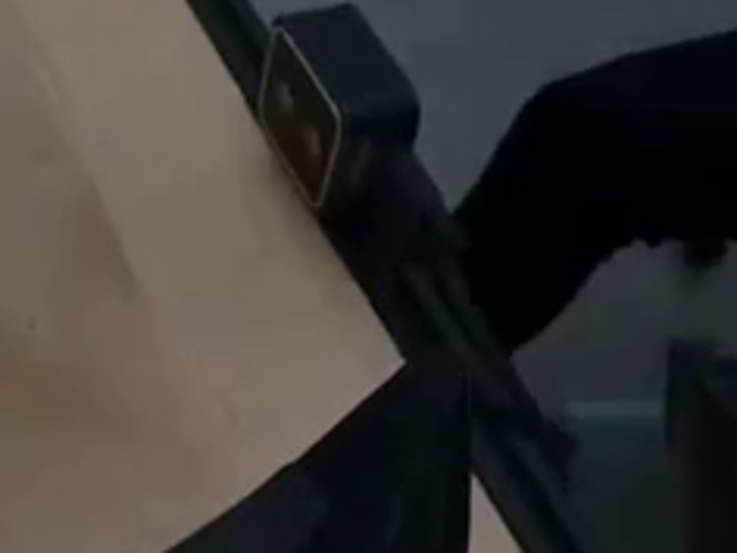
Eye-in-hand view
Operator: Using depth, how far is point (654, 282) from point (476, 51)? Report lengths in m. Number only.
Robot: 0.48
Operator: Compute the depth of point (379, 70) in camera coordinates. Report lengths in m. Number only.
Robot: 0.29
Operator: How much larger is the depth of point (441, 107) than that of point (329, 73)? Report lengths in m. Number only.
Robot: 1.19
Operator: Taking point (242, 254) as the reference, how far behind it is point (476, 51) in depth? Report lengths in m. Number only.
Robot: 1.23
Operator: Give the depth of point (685, 310) relative to the camera. Report lengths in m. Number only.
Robot: 1.27
Operator: Compute the norm of the vector from point (685, 310) to point (441, 107). Report lengths in m. Number only.
Robot: 0.46
